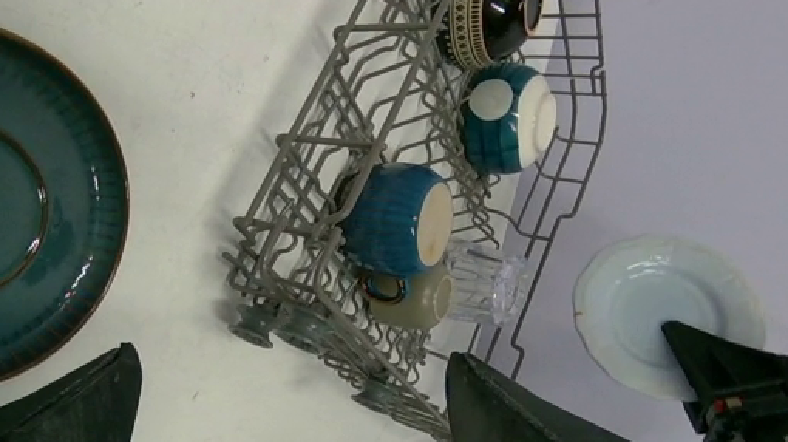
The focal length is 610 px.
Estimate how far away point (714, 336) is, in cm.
48.4
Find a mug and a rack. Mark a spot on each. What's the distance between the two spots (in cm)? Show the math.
Mug: pixel (399, 223), depth ≈ 41.8 cm
Rack: pixel (382, 68), depth ≈ 46.6 cm
Difference across the image ≈ 12.5 cm
Depth difference = 46.6 - 41.8 = 4.8 cm
Total distance = sqrt(difference across the image^2 + depth difference^2) = sqrt(12.5^2 + 4.8^2) = 13.4 cm
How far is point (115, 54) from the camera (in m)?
0.278
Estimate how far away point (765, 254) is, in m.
0.707
